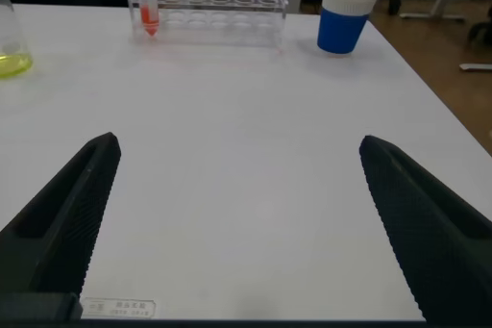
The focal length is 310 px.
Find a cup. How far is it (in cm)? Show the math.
Position in the image: (348, 2)
Edge pixels: (321, 15), (365, 21)
Apparent size = sqrt((365 - 321)^2 + (21 - 15)^2) = 44 px
Actual size: about 6.2 cm
Depth = focal length * actual size / apparent size = 310 * 6.2 / 44 = 43.7 cm
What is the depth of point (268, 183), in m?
0.30
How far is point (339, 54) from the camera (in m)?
0.50
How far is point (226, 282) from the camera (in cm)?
23.2
